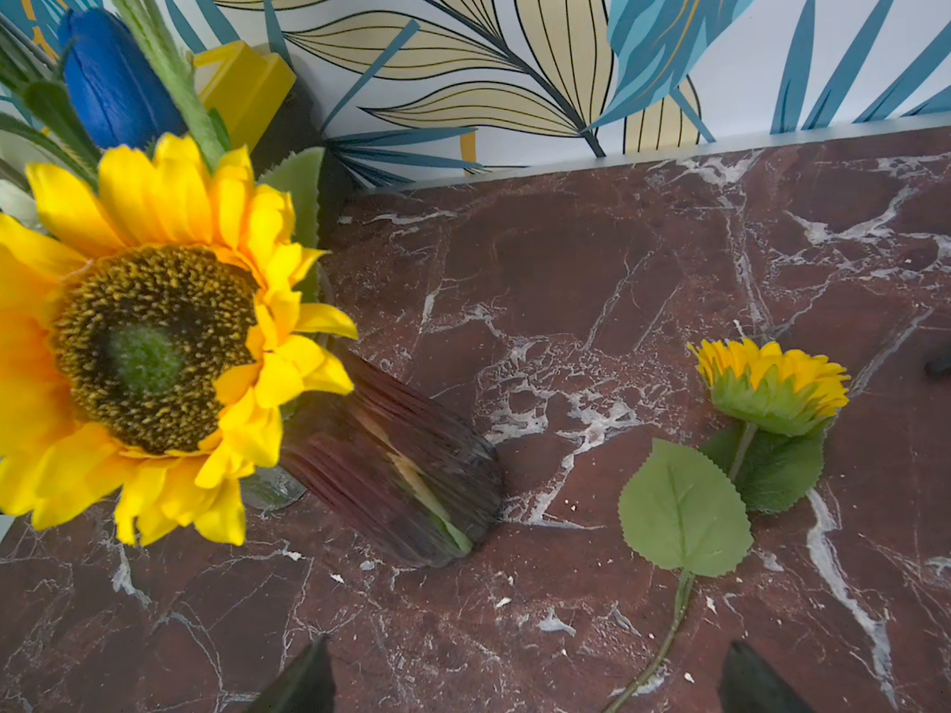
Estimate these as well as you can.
Query: Distance check: which is farther from the gripper's fingertips, the ribbed reddish vase at (383,453) or the sunflower at (108,355)?
Result: the ribbed reddish vase
Query: Advancing 3 inches: do the gripper fingertips stop short of the leafy green stem at (688,579)? Write 1 for yes and 0 for no.
Result: 1
Query: Quick check: is the end effector to the left of the leafy green stem at (688,579)? Write 1 for yes and 0 for no.
Result: 1
Query: is the leafy green stem at (688,579) down or up from the ribbed reddish vase at (383,453) in the frame
Result: down
